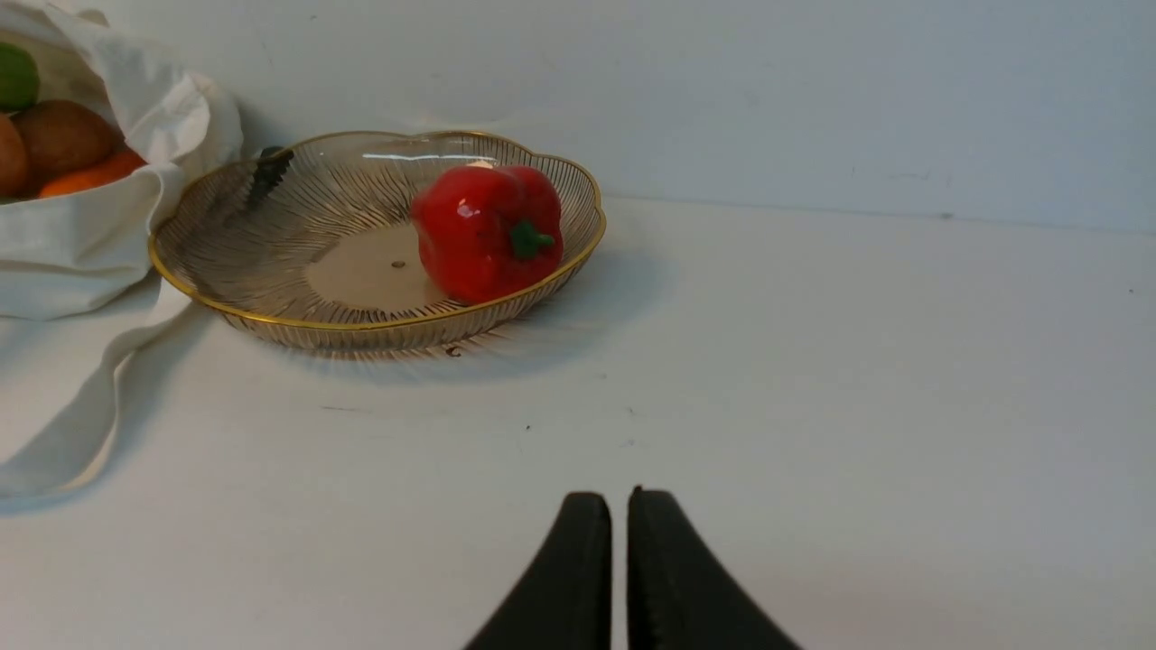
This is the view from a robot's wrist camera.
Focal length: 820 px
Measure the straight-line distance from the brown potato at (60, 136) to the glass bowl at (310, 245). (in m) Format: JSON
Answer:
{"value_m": 0.156}
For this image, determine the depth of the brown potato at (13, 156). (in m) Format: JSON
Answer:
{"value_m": 0.456}
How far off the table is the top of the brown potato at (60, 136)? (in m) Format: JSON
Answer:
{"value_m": 0.070}
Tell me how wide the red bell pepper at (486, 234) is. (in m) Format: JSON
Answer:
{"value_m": 0.075}
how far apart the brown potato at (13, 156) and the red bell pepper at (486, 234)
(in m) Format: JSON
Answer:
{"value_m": 0.280}
